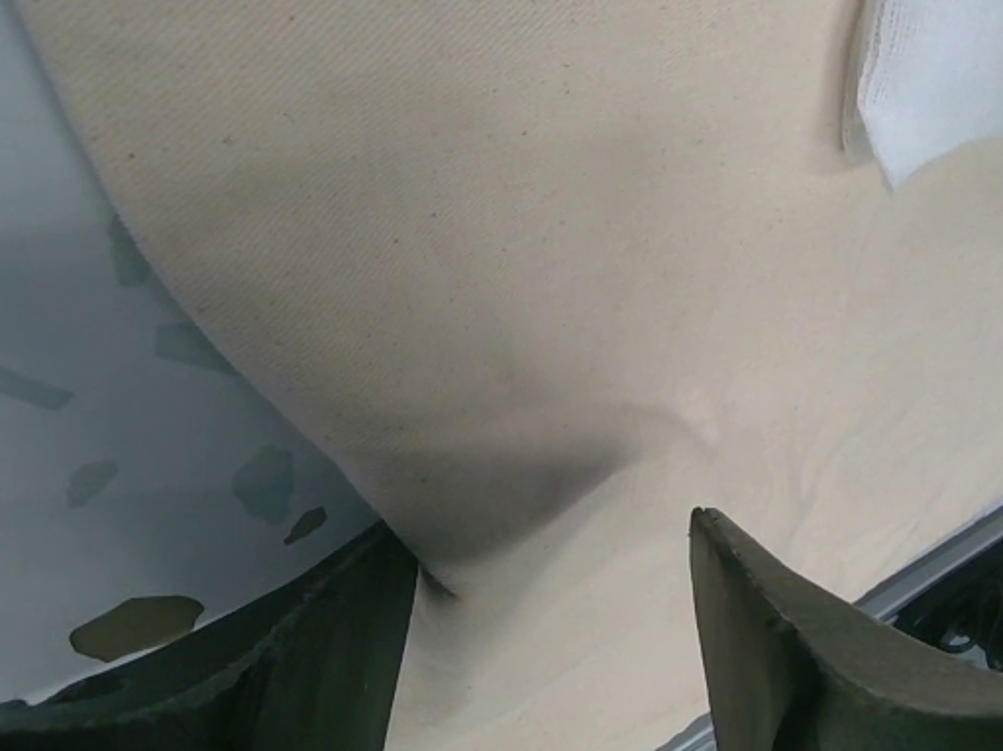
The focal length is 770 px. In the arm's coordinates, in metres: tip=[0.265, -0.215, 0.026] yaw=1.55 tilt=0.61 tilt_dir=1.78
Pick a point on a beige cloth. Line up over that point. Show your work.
Beige cloth: at (497, 189)
Going straight down, the gripper lands at: (521, 480)
Offset right in the image ≈ 0.000 m
Offset up in the image ≈ 0.064 m
Image right, in the arm's axes = (cos(yaw), sin(yaw)) = (cos(1.55), sin(1.55)) = (0.021, 1.000)
Image up, in the arm's axes = (-sin(yaw), cos(yaw)) = (-1.000, 0.021)
Move = offset right · image right + offset up · image up = 0.000 · (0.021, 1.000) + 0.064 · (-1.000, 0.021) = (-0.064, 0.001) m
Goal = tip + move = (0.265, -0.215) + (-0.064, 0.001) = (0.201, -0.214) m
Length of the move = √((-0.064)² + 0.001²) = 0.064 m
Lined up before moving (within 0.02 m)? 0.064 ≥ 0.02, so no
